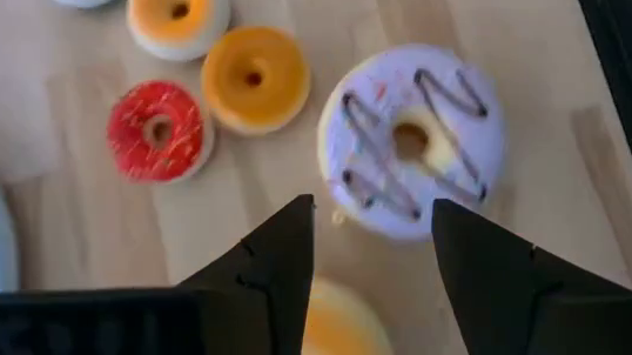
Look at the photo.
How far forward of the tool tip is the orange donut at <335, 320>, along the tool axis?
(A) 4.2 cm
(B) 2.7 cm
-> A
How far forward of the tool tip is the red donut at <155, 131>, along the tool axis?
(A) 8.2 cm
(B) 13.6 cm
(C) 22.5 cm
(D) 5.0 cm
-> A
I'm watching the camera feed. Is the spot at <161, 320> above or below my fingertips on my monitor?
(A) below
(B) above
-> A
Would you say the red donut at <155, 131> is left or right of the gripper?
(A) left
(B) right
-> A
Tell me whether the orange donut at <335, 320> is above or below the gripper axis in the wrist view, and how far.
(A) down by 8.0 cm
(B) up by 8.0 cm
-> A
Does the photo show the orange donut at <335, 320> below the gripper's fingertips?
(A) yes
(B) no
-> A
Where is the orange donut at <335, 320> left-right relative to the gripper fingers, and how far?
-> Left by 1.4 cm
